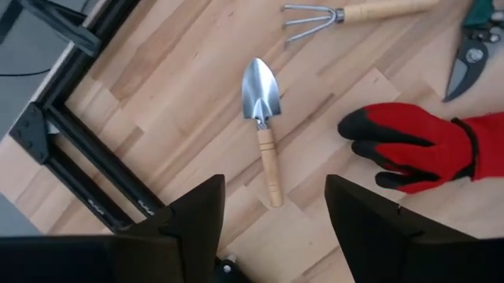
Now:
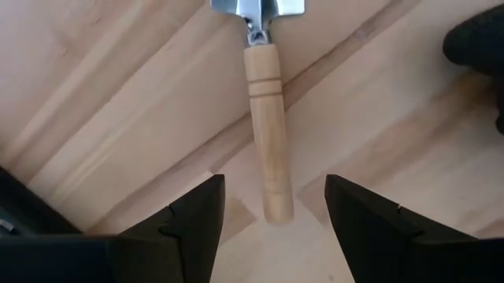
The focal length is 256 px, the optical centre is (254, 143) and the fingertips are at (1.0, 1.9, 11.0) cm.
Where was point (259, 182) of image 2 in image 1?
[266, 187]
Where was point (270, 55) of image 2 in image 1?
[267, 134]
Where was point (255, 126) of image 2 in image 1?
[263, 162]
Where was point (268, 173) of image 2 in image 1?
[270, 182]
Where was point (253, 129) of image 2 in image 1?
[263, 164]
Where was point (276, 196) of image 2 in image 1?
[273, 192]
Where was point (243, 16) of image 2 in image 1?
[255, 117]
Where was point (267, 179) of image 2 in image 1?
[269, 185]
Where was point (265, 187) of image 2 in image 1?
[269, 189]
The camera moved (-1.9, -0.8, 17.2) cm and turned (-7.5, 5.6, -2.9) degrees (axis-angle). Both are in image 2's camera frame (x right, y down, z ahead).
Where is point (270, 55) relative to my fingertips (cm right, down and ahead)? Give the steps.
In image 1: (267, 134)
Lens distortion: small
With the camera's turn undone = (267, 134) rotated by (7.5, -5.6, 2.9) degrees = (243, 100)
Disparity in y = 100 - 55 = 45 px
Pixels from centre = 100 - 143 = -43 px
Depth = (focal length · move down - pixels from centre · move ahead) / disparity = (256 · (-0.8) - (-43) · 17.2) / 45 = (-204.8 - (-739.6)) / 45 = 534.8 / 45 = 11.9 cm
Right of the camera = (x - centre x) · depth / focal length = (270 - 254) · 11.9 / 256 = 0.7 cm
Down from the camera = (y - centre y) · depth / focal length = (55 - 143) · 11.9 / 256 = -4.1 cm
Offset = (right, down, depth) - fingertips = (0.7, -4.1, 11.9) - (1.0, 1.9, 11.0) = (-0.3, -6.0, 0.9) cm
If I closed now, would that point be between the fingertips? no
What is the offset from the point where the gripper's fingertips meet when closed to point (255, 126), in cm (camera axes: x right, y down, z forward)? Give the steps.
In image 1: (263, 162)
Lens distortion: small
With the camera's turn undone = (263, 162) rotated by (7.5, -5.6, 2.9) degrees = (238, 128)
Disparity in x = 238 - 255 = -17 px
Pixels from centre = 238 - 254 = -16 px
Depth = (focal length · move right - pixels from centre · move ahead) / disparity = (256 · (-1.9) - (-16) · 17.2) / (-17) = (-486.4 - (-275.2)) / (-17) = -211.2 / (-17) = 12.4 cm
Right of the camera = (x - centre x) · depth / focal length = (255 - 254) · 12.4 / 256 = 0.0 cm
Down from the camera = (y - centre y) · depth / focal length = (126 - 143) · 12.4 / 256 = -0.8 cm
Offset = (right, down, depth) - fingertips = (0.0, -0.8, 12.4) - (1.0, 1.9, 11.0) = (-1.0, -2.7, 1.4) cm
If I closed now, would that point be between the fingertips? no
